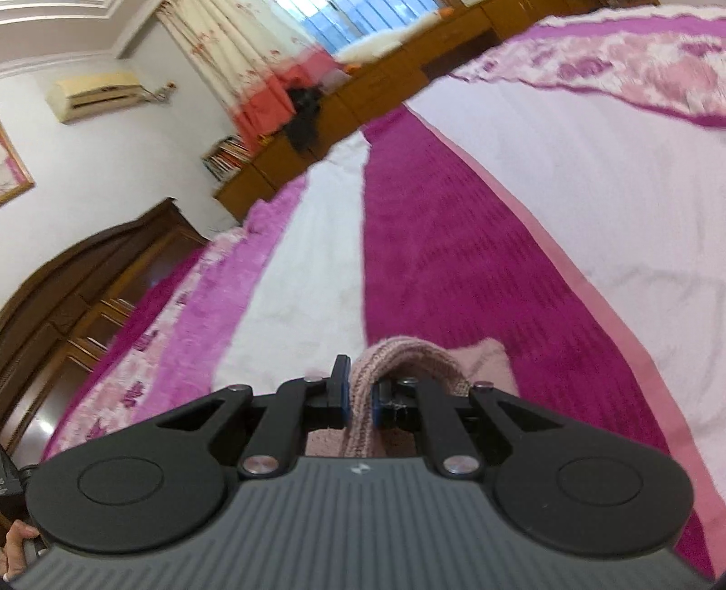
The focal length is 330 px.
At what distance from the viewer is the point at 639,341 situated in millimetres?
135

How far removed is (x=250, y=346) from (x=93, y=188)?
1850 millimetres

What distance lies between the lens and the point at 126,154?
1.789 metres

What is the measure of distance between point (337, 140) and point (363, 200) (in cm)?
177.4

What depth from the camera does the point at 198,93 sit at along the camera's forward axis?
2343 millimetres

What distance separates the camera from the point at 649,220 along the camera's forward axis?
0.559ft

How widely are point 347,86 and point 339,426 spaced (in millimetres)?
2324

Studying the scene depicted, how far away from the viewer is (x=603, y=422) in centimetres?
12.3

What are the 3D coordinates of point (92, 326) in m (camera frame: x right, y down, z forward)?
(-1.121, 0.159, 1.071)

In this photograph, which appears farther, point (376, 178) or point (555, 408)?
point (376, 178)

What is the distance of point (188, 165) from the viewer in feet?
7.740

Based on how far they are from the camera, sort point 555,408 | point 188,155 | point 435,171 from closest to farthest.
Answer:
point 555,408
point 435,171
point 188,155

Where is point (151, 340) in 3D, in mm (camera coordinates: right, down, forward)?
(-666, 166, 911)

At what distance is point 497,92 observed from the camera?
1.847 ft

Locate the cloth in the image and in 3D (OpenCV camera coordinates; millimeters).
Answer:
(486,363), at (75, 46, 195)

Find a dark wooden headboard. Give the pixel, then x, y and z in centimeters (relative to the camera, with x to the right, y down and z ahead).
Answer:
(82, 282), at (-128.2, -2.6, 115.7)

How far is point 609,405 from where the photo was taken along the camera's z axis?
0.414 ft

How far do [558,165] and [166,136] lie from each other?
2882 mm

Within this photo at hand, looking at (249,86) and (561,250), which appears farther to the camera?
(249,86)

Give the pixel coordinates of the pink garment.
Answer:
(409, 354)
